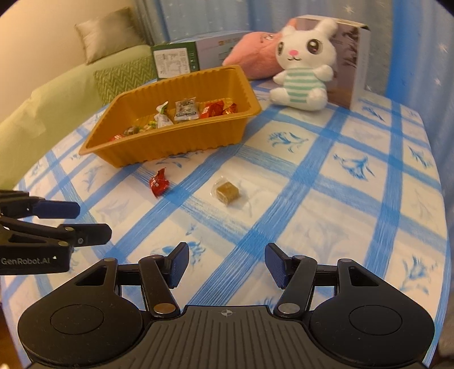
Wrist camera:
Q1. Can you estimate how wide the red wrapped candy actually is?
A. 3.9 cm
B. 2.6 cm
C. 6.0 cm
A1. B.

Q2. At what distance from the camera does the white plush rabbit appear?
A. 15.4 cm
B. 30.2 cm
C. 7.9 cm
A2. B.

